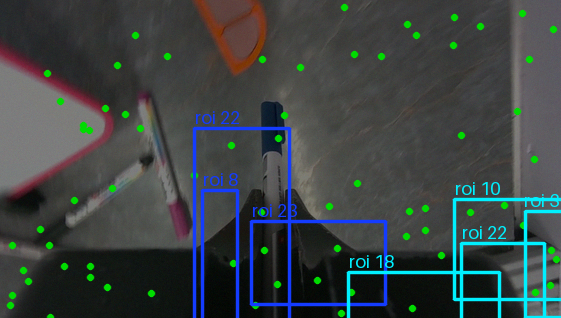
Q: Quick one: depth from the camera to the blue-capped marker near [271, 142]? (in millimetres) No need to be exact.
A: Estimated at 160 mm.
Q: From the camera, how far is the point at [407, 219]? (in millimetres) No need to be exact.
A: Estimated at 312 mm.
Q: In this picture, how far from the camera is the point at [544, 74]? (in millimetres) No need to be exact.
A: Depth: 267 mm.
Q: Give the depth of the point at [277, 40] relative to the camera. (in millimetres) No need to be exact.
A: The point at [277, 40] sits about 248 mm away.
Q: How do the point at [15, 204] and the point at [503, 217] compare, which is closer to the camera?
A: That's the point at [15, 204].
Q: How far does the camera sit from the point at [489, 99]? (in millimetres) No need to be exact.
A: Approximately 280 mm.
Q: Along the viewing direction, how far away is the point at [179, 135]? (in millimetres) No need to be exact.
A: Close to 266 mm.
